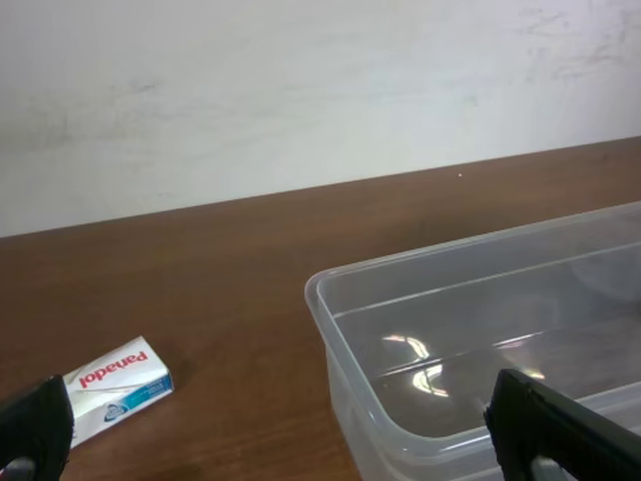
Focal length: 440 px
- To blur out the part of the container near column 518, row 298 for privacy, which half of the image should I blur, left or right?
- Right
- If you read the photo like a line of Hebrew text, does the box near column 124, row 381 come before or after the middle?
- After
